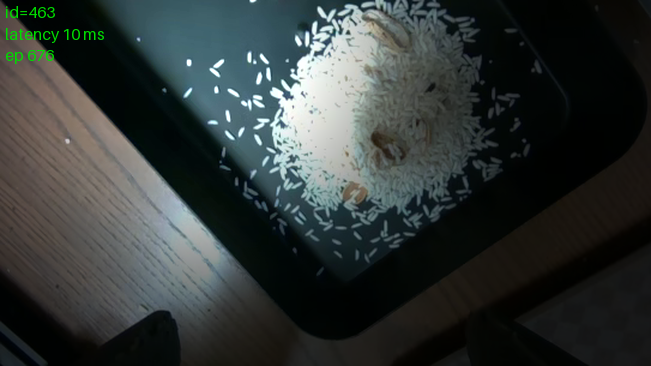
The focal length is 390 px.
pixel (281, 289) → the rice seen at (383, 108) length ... 4.2 inches
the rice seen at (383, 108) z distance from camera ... 7.7 inches
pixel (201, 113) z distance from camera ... 8.4 inches
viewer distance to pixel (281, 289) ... 7.9 inches
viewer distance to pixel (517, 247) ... 8.7 inches
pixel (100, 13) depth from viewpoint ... 8.1 inches
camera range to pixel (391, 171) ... 8.1 inches
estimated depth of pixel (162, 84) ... 8.3 inches
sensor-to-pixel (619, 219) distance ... 8.4 inches
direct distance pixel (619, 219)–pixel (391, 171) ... 5.0 inches
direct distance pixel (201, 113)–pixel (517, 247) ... 7.5 inches
